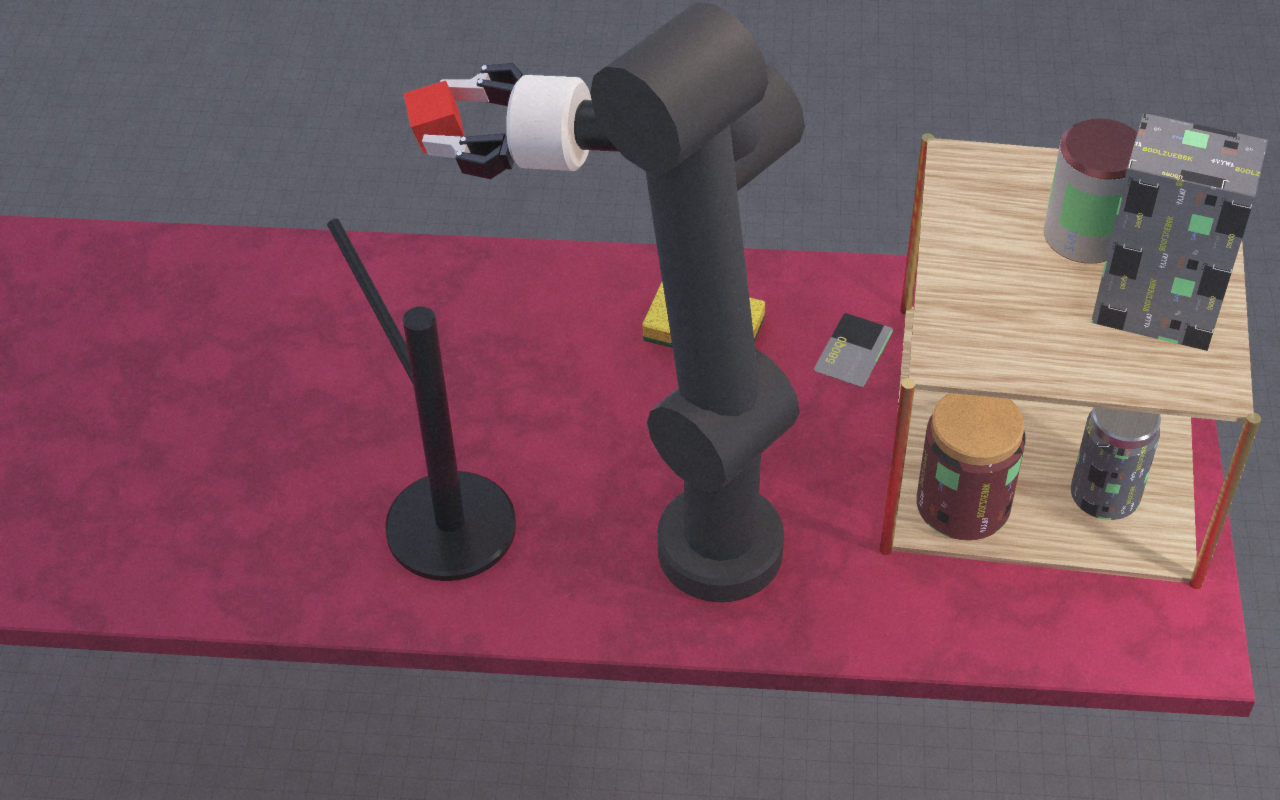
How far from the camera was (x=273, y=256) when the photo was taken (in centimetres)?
208.4

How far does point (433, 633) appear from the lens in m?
1.776

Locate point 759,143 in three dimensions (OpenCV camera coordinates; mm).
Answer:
(98, -210, 1617)

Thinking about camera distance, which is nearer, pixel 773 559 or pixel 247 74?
pixel 773 559

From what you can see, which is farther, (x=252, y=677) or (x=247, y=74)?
(x=247, y=74)

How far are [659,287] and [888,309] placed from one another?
23.6 cm

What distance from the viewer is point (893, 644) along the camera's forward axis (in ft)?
5.776

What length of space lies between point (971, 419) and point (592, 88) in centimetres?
52.1

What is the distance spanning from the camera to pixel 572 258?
6.806 feet

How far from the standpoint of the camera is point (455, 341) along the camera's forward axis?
2002 millimetres

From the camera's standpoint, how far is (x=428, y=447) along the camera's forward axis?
68.41 inches

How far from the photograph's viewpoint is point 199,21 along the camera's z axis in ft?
11.161

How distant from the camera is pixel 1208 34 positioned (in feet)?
10.937

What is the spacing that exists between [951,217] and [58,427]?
88.9 centimetres

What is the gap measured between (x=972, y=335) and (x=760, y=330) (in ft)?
1.198

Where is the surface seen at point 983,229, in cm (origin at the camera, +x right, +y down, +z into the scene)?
(30.6, -15.2, 175.8)

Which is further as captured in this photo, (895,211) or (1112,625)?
(895,211)
